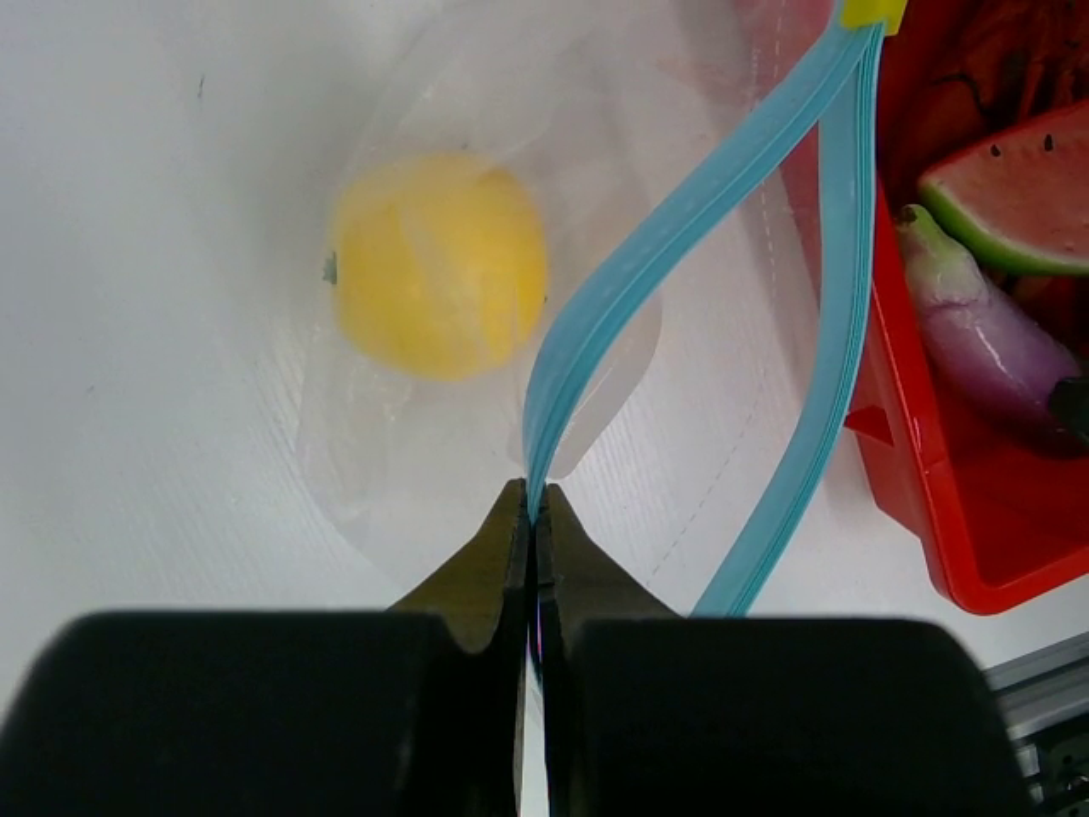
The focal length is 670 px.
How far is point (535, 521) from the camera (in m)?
0.117
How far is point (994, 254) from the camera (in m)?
0.240
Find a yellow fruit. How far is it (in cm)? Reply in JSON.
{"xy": [439, 262], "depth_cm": 25.8}
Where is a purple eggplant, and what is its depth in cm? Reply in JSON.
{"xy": [992, 353], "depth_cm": 25.9}
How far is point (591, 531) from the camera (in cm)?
31.9
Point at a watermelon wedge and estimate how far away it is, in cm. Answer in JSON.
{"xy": [1008, 196], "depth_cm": 23.5}
